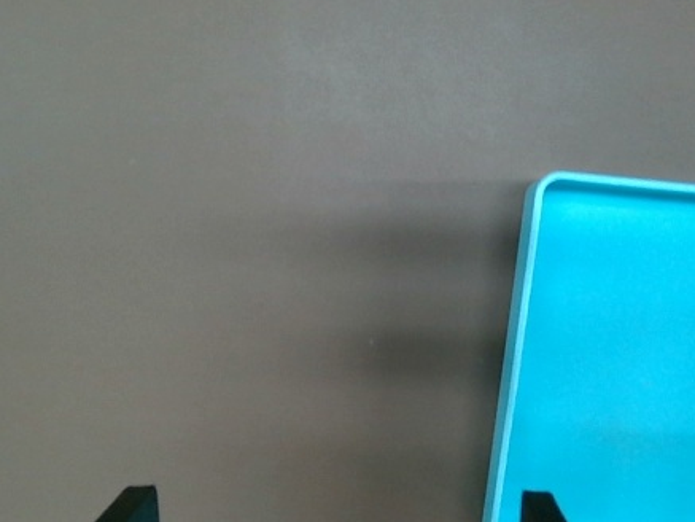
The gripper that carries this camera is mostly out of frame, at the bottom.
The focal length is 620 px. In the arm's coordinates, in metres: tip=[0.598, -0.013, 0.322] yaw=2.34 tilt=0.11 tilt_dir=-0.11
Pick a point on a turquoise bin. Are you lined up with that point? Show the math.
Turquoise bin: at (694, 400)
Going straight down, the gripper lands at: (402, 282)
Offset right in the image ≈ 0.229 m
Offset up in the image ≈ -0.092 m
Image right, in the arm's axes = (cos(yaw), sin(yaw)) = (cos(2.34), sin(2.34)) = (-0.696, 0.718)
Image up, in the arm's axes = (-sin(yaw), cos(yaw)) = (-0.718, -0.696)
Move = offset right * image right + offset up * image up = 0.229 * (-0.696, 0.718) + (-0.092) * (-0.718, -0.696) = (-0.093, 0.228) m
Goal = tip + move = (0.598, -0.013) + (-0.093, 0.228) = (0.505, 0.215) m
Length of the move = sqrt((-0.093)^2 + 0.228^2) = 0.246 m
Lined up (within 0.02 m)? 0.246 >= 0.02, so no
